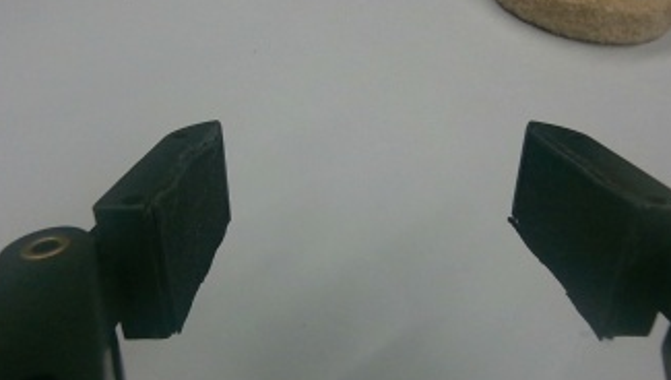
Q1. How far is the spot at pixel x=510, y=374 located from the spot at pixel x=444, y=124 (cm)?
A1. 12.1 cm

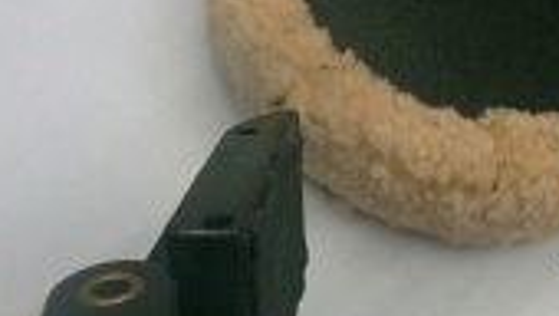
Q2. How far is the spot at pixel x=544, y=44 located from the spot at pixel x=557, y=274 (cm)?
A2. 5.6 cm

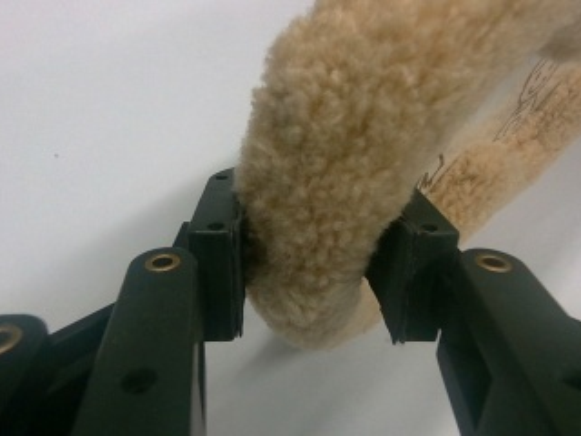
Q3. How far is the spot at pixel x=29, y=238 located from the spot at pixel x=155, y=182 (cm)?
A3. 5.2 cm

